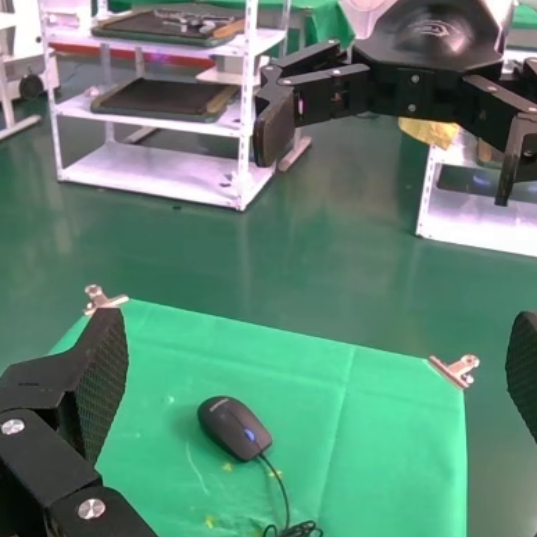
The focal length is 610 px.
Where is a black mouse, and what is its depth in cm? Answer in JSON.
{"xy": [228, 419], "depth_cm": 72.9}
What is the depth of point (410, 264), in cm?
226.7
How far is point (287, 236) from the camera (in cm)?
240.3
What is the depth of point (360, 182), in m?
2.90
